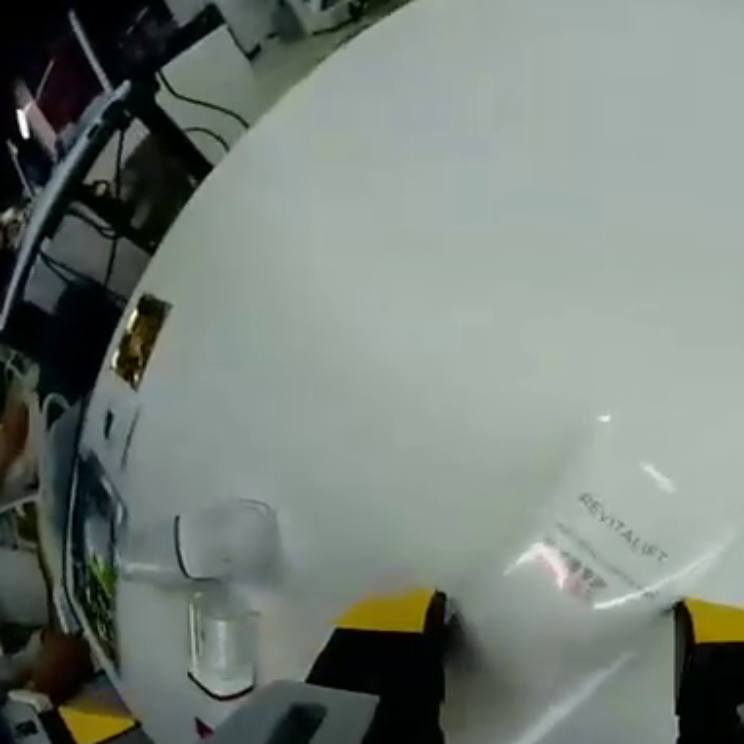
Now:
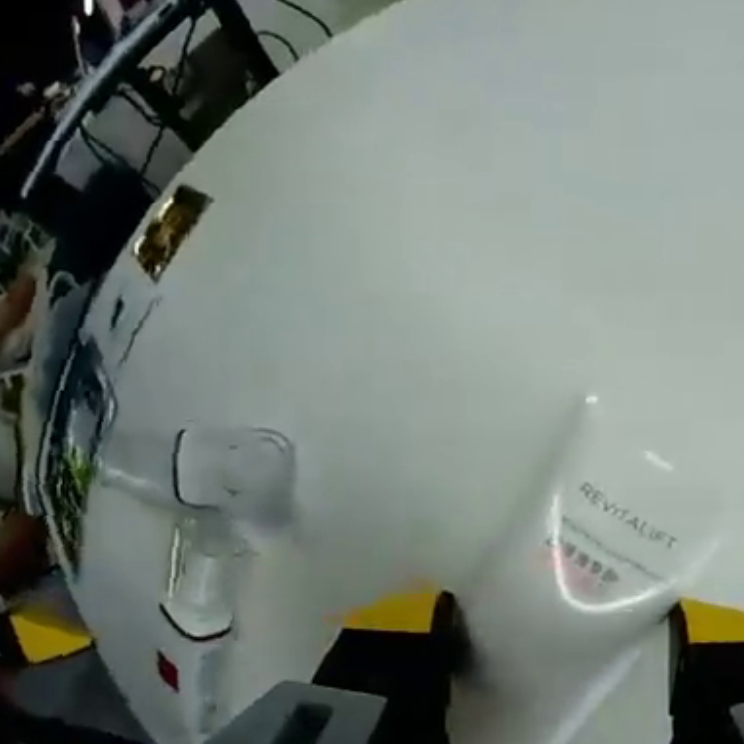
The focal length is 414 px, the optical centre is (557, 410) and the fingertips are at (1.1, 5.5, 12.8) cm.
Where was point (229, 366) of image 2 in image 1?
[214, 452]
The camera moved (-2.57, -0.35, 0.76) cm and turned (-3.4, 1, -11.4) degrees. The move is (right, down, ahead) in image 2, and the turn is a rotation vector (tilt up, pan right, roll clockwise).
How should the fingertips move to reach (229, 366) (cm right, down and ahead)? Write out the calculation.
In image 1: (214, 452)
Lens distortion: too large to triangulate
Depth by eye ≈ 13.8 cm
Right of the camera ≈ -14.4 cm
Down from the camera ≈ -1.9 cm
Offset = (right, down, depth) - fingertips = (-14.4, -1.9, 13.8) - (1.1, 5.5, 12.8) = (-15.5, -7.4, 1.0) cm
Between the fingers? no
